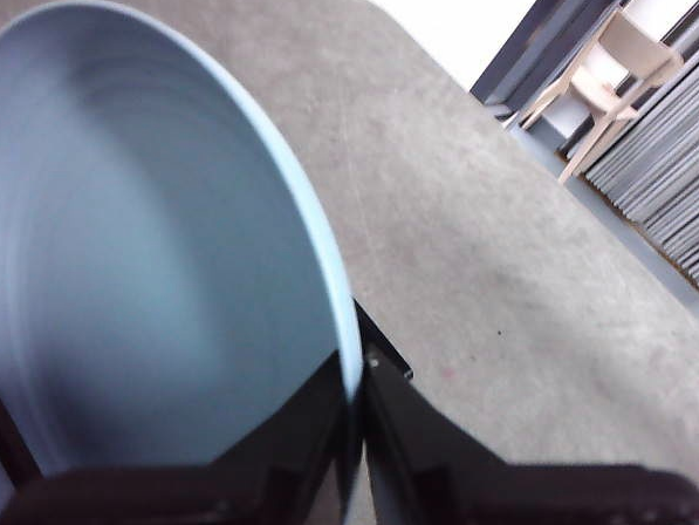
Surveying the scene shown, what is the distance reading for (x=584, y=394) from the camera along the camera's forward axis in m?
0.475

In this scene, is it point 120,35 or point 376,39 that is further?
point 376,39

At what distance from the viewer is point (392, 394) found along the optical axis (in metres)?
0.102

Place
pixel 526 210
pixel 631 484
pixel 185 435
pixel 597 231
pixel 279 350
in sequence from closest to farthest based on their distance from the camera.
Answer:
pixel 631 484
pixel 279 350
pixel 185 435
pixel 526 210
pixel 597 231

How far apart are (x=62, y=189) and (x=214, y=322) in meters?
0.074

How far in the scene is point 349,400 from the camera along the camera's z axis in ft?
0.369

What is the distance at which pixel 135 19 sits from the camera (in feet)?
0.456

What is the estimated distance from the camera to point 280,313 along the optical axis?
0.146 m

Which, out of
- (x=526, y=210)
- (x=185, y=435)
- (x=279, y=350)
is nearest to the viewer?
(x=279, y=350)

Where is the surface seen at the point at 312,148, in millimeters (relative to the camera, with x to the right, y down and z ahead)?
(-36, -109, 508)

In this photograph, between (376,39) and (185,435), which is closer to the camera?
(185,435)

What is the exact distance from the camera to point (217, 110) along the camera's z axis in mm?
142

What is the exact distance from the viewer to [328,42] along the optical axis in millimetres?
676

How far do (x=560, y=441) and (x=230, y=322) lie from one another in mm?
352

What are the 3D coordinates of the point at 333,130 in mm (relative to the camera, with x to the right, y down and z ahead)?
(-17, -136, 546)

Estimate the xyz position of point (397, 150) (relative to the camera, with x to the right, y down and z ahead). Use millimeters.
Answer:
(53, -124, 586)

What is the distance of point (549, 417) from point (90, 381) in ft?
1.180

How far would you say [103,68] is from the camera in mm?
158

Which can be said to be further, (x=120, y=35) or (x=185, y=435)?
(x=185, y=435)

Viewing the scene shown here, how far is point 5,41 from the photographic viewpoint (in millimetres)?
160

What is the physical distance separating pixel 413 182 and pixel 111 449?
43.2 cm

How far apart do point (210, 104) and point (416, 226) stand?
381 millimetres

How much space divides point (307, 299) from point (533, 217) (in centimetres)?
57.0
